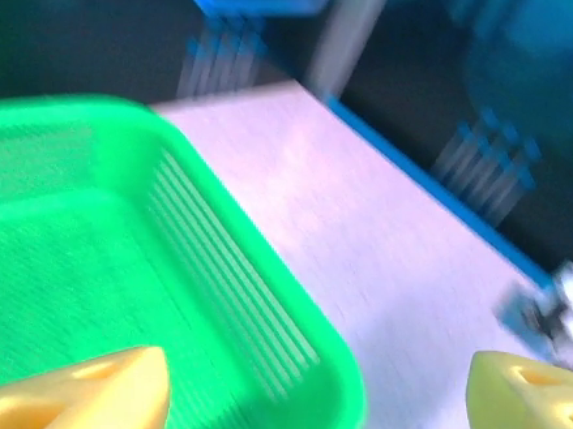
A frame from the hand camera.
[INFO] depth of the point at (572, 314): 27.3cm.
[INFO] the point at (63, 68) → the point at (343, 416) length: 44.9cm.
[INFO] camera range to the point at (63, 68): 54.2cm.
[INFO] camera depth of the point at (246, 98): 76.9cm.
